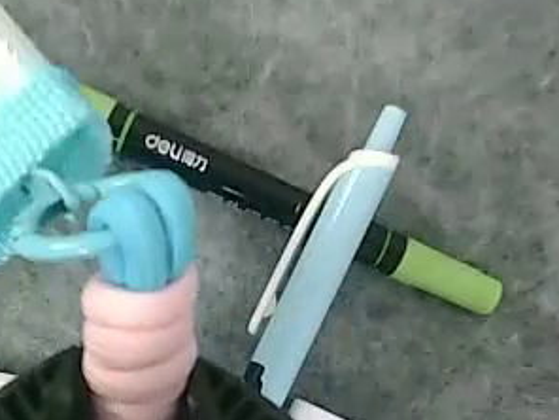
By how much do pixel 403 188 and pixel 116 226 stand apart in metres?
0.11

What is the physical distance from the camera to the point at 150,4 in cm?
21.1

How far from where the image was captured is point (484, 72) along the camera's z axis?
220 mm

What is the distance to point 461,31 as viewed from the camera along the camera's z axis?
220 mm

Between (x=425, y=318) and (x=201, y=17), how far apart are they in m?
0.09

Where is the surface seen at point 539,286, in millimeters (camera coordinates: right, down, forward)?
(63, 19, 216)

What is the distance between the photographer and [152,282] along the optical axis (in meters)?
0.12

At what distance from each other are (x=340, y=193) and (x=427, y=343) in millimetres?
45

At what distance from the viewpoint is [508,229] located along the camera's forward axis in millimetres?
216

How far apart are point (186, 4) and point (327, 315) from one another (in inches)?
3.31

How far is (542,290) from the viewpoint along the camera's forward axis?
216 mm

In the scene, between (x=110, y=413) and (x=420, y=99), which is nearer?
(x=110, y=413)

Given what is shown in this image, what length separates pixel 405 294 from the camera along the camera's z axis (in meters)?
0.21

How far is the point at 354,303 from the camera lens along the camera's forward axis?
21.0 centimetres

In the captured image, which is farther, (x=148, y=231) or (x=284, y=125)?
(x=284, y=125)

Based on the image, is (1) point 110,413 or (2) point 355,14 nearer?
(1) point 110,413

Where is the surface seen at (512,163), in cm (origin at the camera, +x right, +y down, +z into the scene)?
(5.7, -1.1, 21.8)

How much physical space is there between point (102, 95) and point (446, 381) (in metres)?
0.11

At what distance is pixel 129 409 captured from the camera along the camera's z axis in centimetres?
12.4

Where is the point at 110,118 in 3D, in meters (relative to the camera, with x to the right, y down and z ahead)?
(-0.039, -0.022, 0.197)

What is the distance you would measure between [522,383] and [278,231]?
2.72 inches
